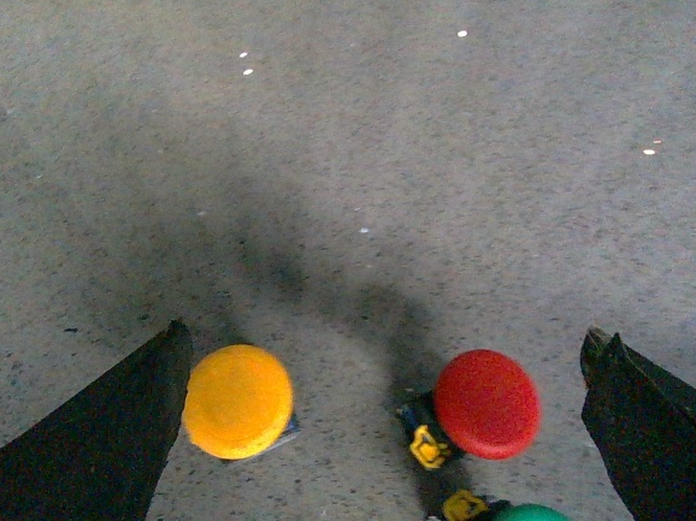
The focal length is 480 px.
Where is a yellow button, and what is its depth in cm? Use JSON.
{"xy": [240, 401], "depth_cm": 15.8}
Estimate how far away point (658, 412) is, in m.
0.08
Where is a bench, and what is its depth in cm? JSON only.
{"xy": [340, 124], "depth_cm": 33.3}
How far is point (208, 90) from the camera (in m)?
0.34
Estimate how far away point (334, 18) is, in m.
0.40
